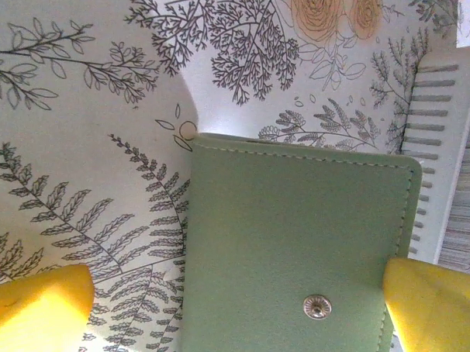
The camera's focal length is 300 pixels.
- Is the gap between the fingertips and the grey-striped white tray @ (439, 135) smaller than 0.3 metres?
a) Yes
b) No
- a
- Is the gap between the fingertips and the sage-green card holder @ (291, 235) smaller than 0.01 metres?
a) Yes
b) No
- b
